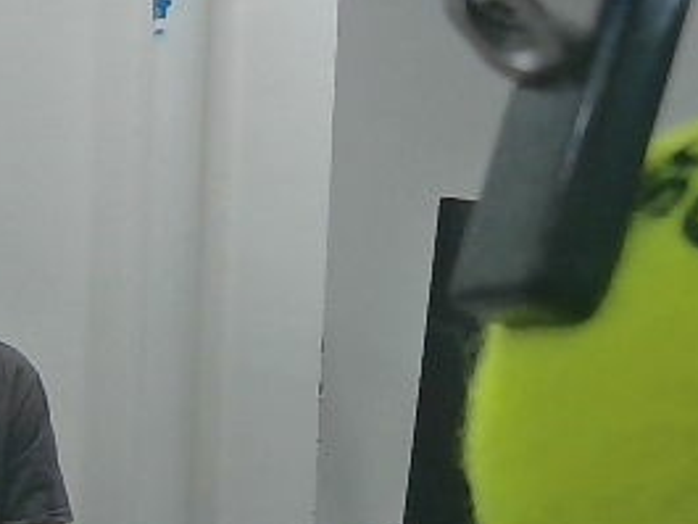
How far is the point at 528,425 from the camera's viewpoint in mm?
115

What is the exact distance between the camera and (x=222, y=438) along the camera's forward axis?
8.501ft

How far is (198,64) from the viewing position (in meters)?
2.632

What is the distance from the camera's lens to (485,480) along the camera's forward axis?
0.121m

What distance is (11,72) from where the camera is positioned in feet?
8.750

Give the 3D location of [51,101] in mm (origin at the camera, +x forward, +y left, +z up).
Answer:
(2726, 660, 356)

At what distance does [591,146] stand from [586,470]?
2.9cm

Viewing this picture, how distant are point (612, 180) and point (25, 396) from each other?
5.114 feet

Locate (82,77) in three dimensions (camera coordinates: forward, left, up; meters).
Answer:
(2.771, 0.599, 0.415)

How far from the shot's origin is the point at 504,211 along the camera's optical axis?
0.119m

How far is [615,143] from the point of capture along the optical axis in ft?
0.368

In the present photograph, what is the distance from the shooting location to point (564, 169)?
4.42 inches

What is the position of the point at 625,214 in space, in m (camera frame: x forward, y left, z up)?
(0.113, -0.025, 0.004)

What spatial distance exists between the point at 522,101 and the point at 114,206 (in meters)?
2.762

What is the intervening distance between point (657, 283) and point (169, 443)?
2.579 meters

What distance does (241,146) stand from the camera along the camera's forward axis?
2.587 m
